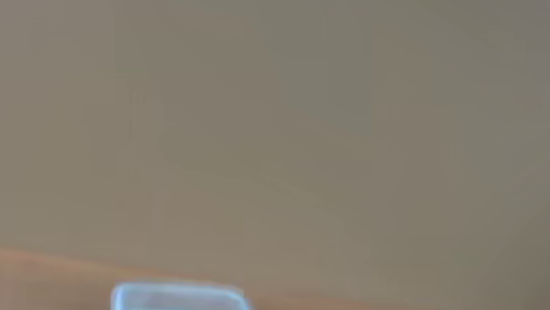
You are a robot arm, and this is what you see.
Give me the range from the camera to the spot at <389, 17>. (in centimetres) No need to be exact. Just the number.
Answer: 71
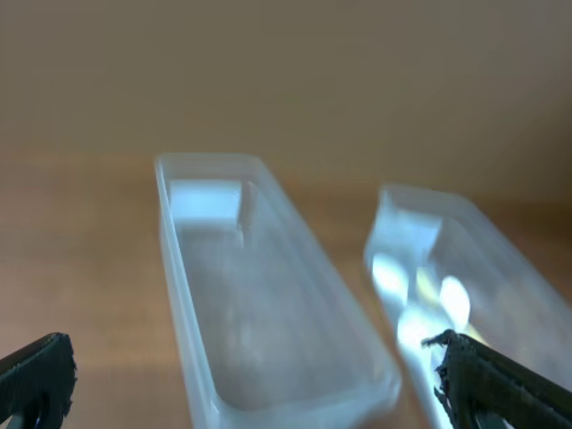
Give me the range from the camera to the spot at <523, 312>. (in centimetres) No need to be exact. Just the number.
Answer: 52
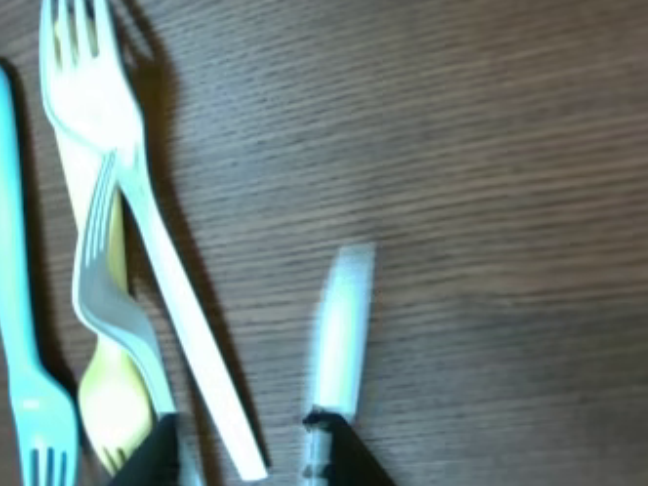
Give me the range from the camera to the spot at <373, 424>. (in centimetres) No need to be exact. Just the number.
Answer: 20
